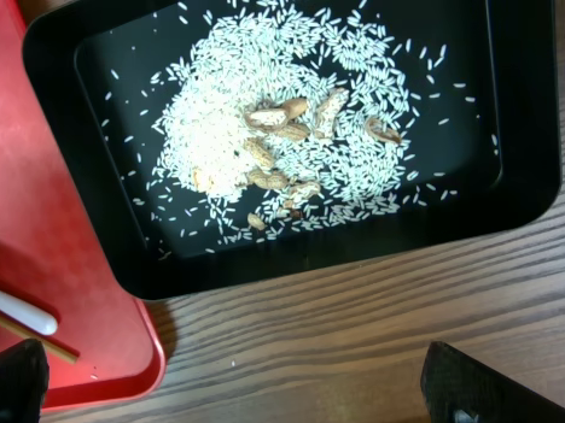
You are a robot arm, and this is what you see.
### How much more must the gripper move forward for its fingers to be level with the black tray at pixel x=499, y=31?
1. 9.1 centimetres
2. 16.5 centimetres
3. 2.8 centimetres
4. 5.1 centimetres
2

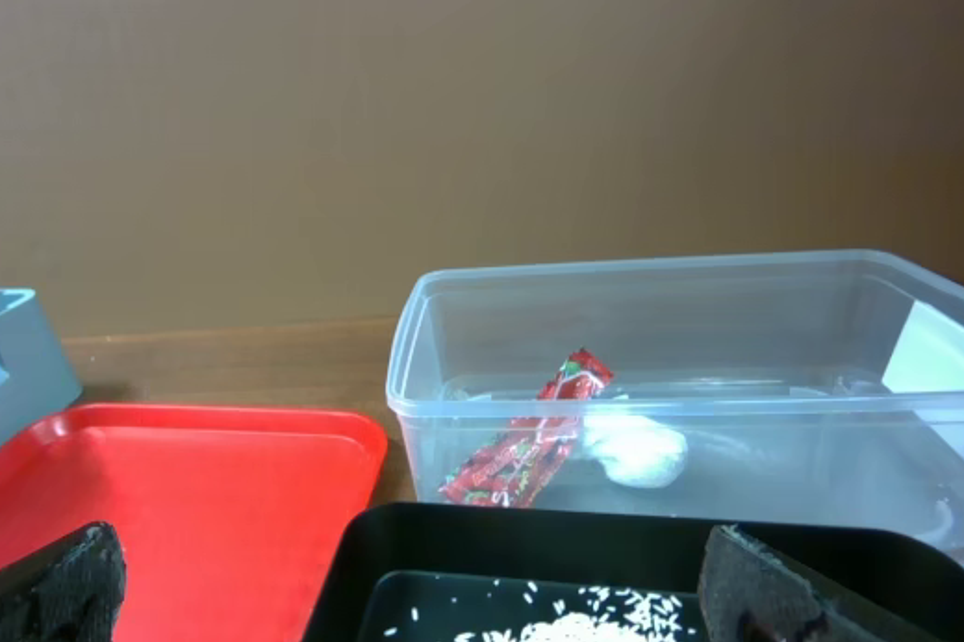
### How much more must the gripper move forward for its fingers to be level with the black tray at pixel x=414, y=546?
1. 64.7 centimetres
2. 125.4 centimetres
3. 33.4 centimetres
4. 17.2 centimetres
4

